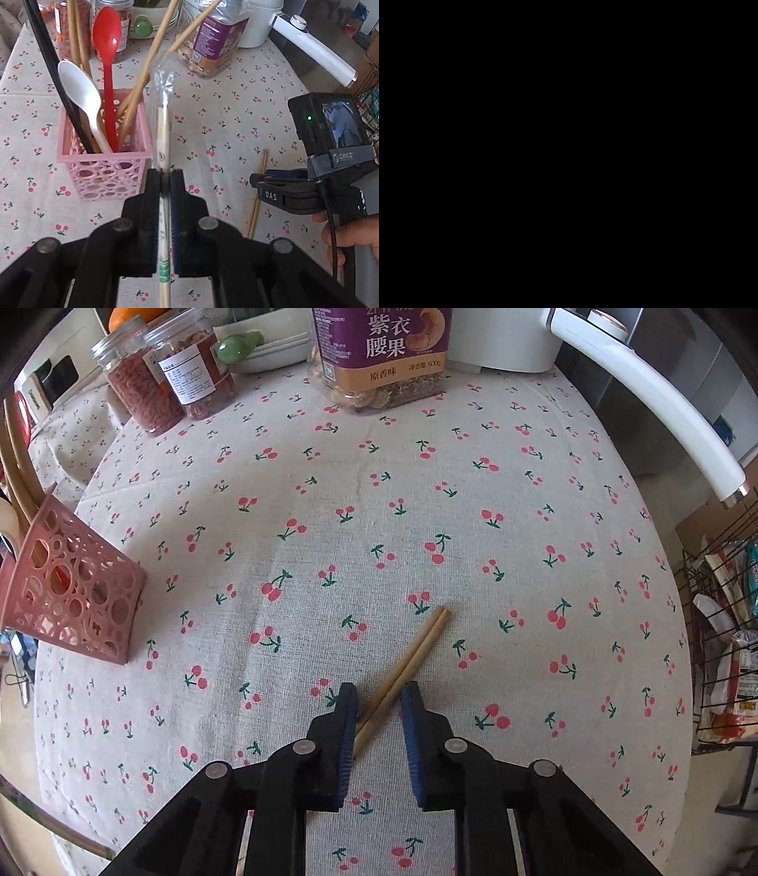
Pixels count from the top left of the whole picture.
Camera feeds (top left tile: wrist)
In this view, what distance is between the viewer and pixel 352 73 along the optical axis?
37.3 cm

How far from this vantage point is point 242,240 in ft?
0.25

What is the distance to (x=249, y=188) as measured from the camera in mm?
313

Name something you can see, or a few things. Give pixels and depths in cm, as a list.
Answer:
- pink basket [104,160]: 17.6 cm

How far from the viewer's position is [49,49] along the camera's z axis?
155 mm

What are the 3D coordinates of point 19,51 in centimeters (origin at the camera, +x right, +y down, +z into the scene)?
(-29.8, -17.1, 32.0)

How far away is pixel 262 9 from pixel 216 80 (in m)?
0.17

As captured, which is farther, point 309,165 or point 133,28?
point 133,28

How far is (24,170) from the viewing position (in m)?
0.24

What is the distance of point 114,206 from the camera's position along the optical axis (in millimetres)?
256

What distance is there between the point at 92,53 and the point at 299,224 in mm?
412

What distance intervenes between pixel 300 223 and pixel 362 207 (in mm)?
178

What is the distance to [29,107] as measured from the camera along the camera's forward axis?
0.918 feet

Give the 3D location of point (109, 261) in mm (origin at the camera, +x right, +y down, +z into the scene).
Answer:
(-23, 33, 65)

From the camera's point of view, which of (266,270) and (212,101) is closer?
(266,270)

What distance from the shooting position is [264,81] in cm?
44.5

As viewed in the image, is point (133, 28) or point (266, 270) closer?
point (266, 270)

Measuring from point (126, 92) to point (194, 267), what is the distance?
7.17 inches
